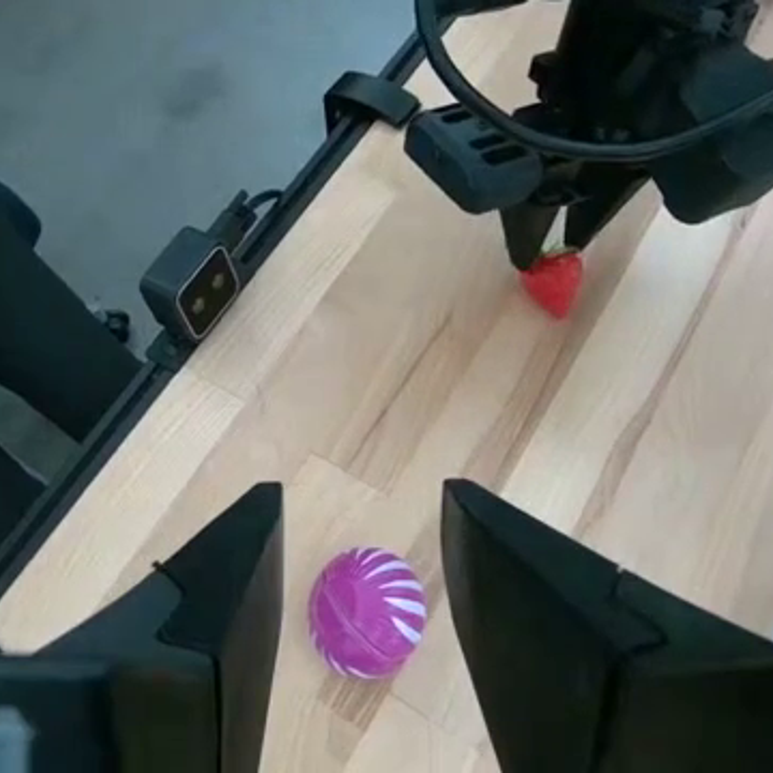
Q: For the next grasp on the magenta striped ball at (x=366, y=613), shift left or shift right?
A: right
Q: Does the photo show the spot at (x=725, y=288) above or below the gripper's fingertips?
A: above
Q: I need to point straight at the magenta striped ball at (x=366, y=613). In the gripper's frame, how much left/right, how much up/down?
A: 2.1 centimeters to the right, then 13.3 centimeters down
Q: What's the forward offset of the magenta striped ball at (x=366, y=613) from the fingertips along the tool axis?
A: about 14.2 centimeters
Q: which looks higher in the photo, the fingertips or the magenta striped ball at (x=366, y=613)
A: the fingertips
